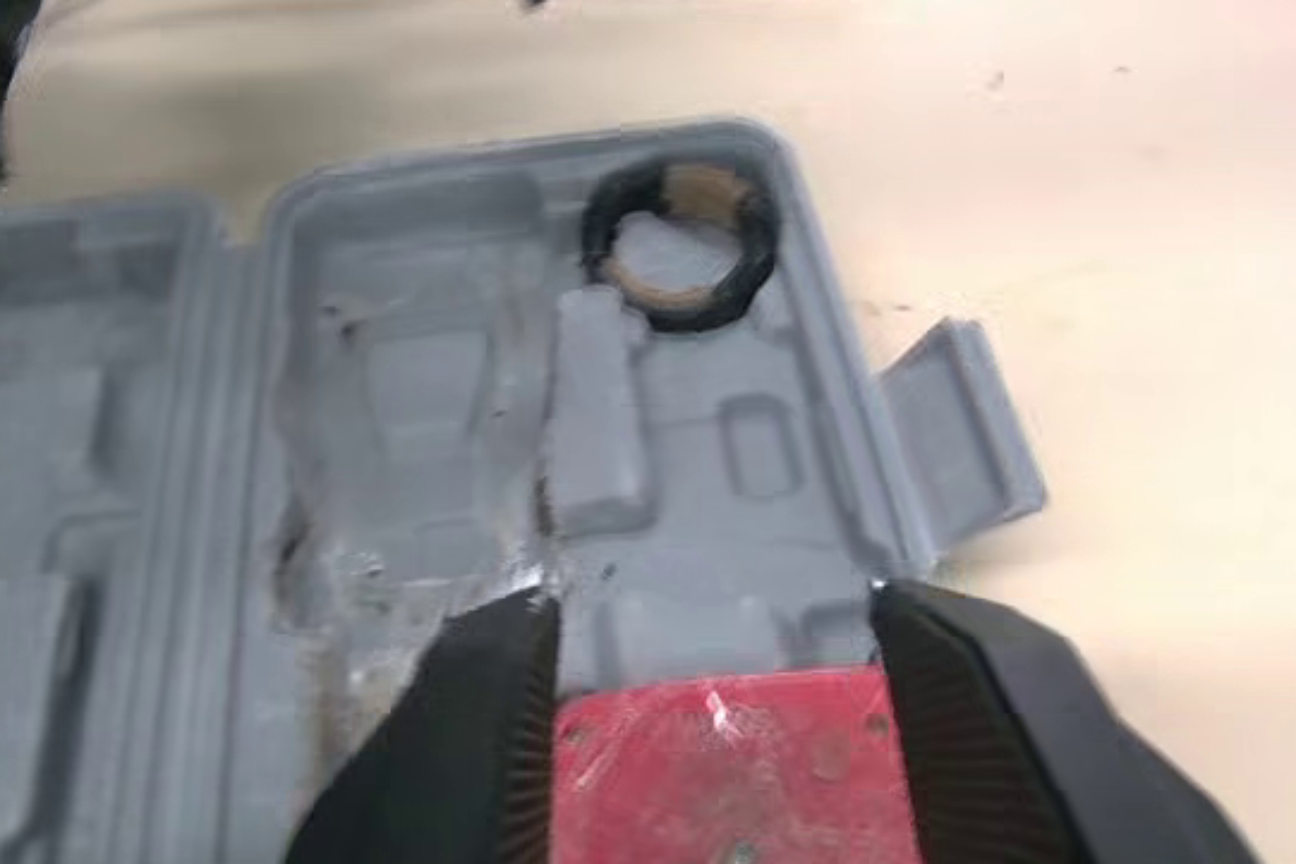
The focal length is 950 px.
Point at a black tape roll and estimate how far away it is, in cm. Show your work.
Location: (707, 192)
Opposite edges: (580, 237), (775, 256)
Span in the image = √((775 − 580)² + (256 − 237)²) = 196 px
Actual span ≈ 4.6 cm
Distance = focal length × actual span / span in the image = 950 × 4.6 / 196 = 22.3 cm
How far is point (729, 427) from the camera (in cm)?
19.9
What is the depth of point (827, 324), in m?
0.20
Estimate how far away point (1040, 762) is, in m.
0.07
